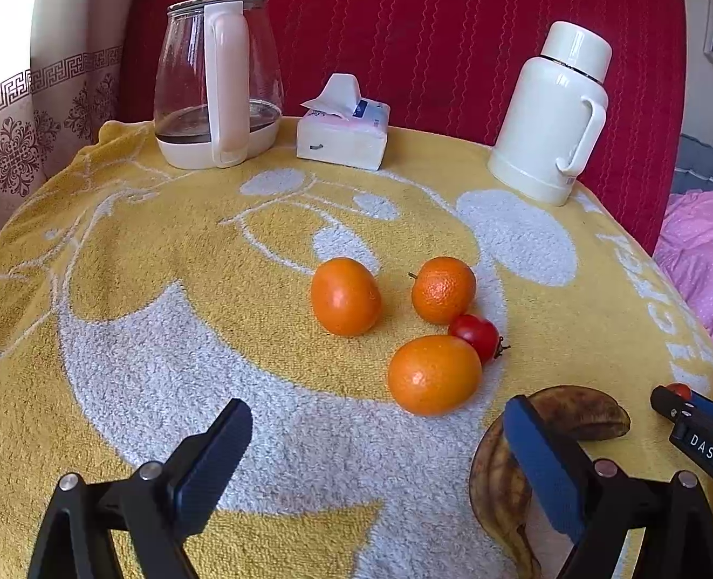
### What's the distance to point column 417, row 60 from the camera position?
Its depth is about 615 millimetres.

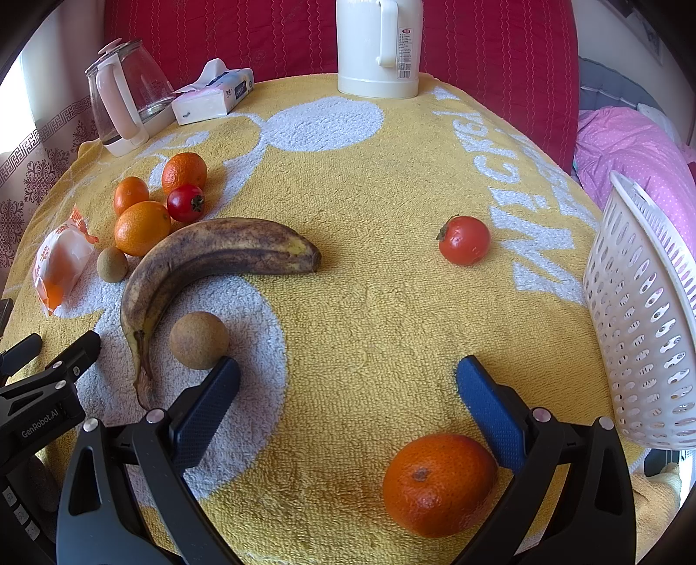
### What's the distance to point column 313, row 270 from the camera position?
Its depth is about 129 millimetres.

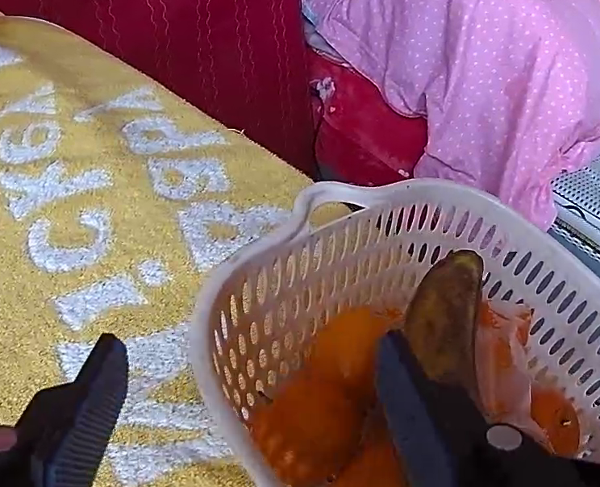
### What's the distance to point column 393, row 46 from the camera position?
Its depth is about 1031 millimetres.

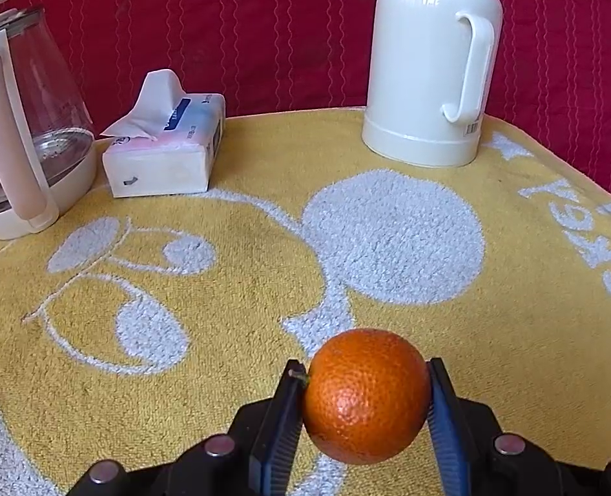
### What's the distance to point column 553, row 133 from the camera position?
Its depth is about 799 millimetres.

